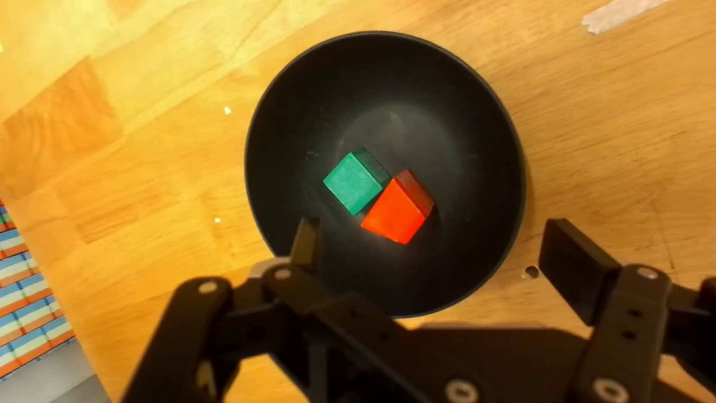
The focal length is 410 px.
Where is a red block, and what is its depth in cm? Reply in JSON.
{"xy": [399, 209], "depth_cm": 25.7}
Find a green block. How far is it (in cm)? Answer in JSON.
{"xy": [355, 182], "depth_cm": 27.2}
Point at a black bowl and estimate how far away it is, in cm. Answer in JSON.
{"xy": [391, 280], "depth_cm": 28.1}
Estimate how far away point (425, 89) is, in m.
0.263
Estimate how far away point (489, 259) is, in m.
0.229
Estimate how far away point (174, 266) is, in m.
0.411
